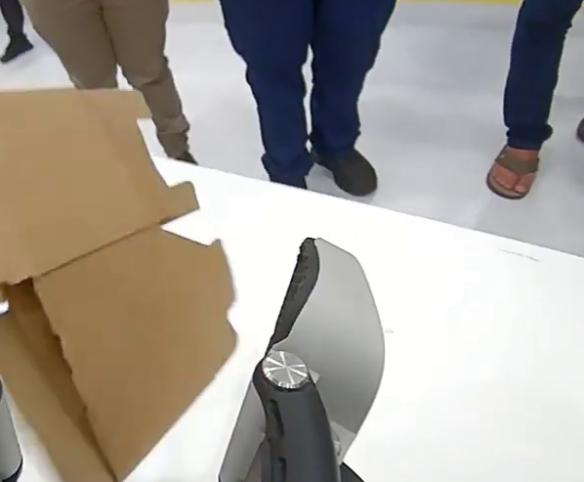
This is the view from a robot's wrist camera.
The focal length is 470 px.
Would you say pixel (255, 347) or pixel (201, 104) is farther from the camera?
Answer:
pixel (201, 104)
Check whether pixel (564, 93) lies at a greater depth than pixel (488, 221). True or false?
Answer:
True.
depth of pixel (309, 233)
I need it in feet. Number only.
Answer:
1.7
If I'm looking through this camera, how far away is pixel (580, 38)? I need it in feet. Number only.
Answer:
7.5
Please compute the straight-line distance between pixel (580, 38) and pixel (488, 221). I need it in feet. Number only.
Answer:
4.1
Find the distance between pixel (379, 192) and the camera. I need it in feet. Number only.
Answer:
5.4
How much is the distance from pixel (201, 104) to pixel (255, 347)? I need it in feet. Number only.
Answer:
6.3
